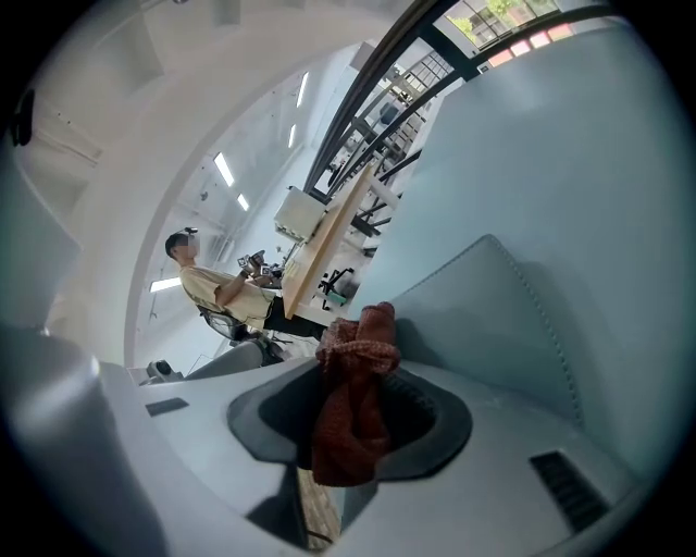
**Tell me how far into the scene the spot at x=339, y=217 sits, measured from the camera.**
Estimated at 70.1 centimeters.

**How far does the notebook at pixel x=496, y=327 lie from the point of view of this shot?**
The camera is 6.6 centimeters from the notebook at pixel x=496, y=327.

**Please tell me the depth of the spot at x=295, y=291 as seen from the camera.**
The camera is 70.6 centimeters from the spot at x=295, y=291.

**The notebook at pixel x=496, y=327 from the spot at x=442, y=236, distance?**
Straight line: 10.1 centimeters.

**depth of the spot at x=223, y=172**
Roughly 253.3 centimeters from the viewpoint.

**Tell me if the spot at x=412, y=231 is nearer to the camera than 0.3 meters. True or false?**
true

